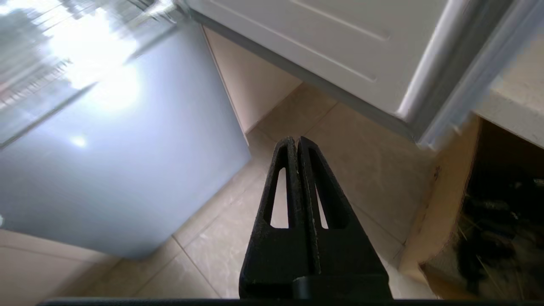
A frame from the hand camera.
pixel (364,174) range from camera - 116.6 cm
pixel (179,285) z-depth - 104.9 cm
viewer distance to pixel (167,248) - 111.3 cm
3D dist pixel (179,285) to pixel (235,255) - 23.7 cm
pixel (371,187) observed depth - 113.7 cm
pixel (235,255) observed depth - 107.7 cm
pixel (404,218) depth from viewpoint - 106.4 cm
